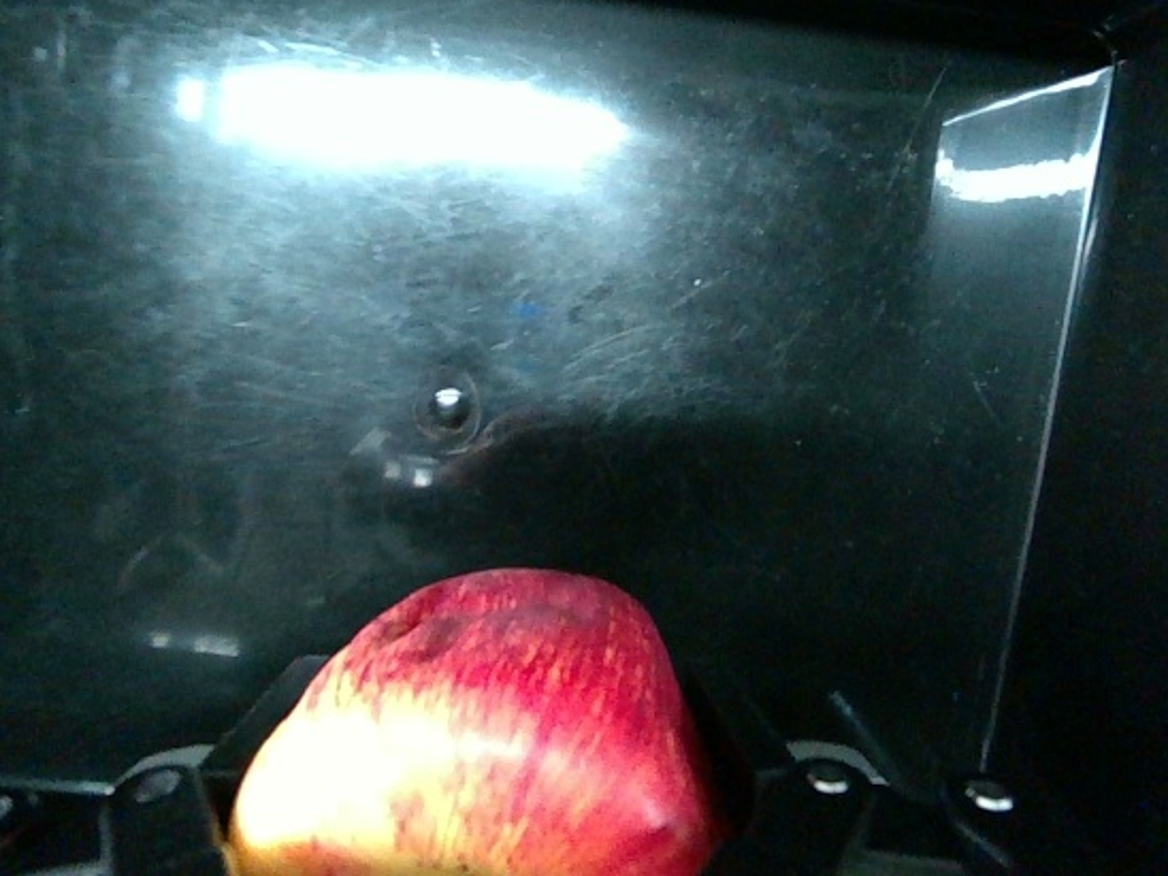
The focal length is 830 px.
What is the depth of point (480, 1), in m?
0.19
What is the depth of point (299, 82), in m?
0.19
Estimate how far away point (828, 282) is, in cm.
20.0
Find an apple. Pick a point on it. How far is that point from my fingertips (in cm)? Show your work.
Where the fingertips would meet: pixel (515, 686), depth ≈ 16.4 cm
Apple: pixel (478, 738), depth ≈ 10.1 cm
Ahead = object depth - fingertip depth = 10.1 - 16.4 = -6.3 cm
Right of the fingertips ≈ -0.1 cm
Down from the fingertips ≈ -1.7 cm
Straight-line distance = √(ahead² + right² + down²) = √((-6.3)² + (-0.1)² + (-1.7)²) = 6.5 cm
